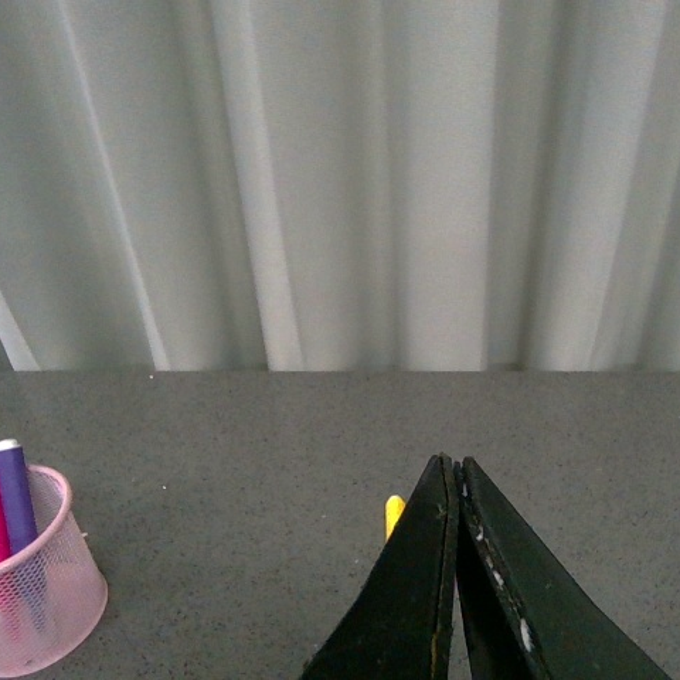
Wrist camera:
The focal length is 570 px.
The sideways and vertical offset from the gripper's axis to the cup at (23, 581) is 21 centimeters left and 19 centimeters down.
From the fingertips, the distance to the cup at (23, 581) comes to 31 centimeters.
